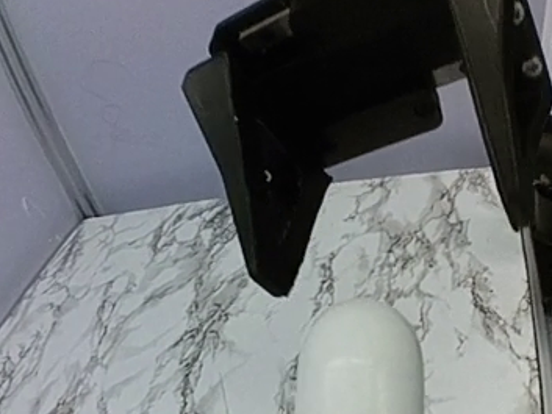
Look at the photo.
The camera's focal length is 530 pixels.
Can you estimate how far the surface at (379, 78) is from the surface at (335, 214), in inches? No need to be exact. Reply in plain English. In the real scene, the surface at (335, 214) and the surface at (379, 78) are separated by 19 inches, point to point.
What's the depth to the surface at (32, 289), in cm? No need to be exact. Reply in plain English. The surface at (32, 289) has a depth from the camera of 76 centimetres.
